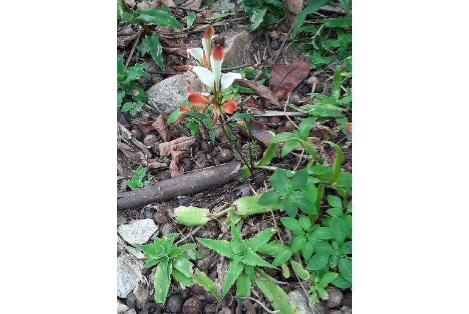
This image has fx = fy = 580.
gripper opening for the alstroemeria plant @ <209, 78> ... 10.4 cm
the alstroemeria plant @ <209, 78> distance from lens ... 93.4 cm
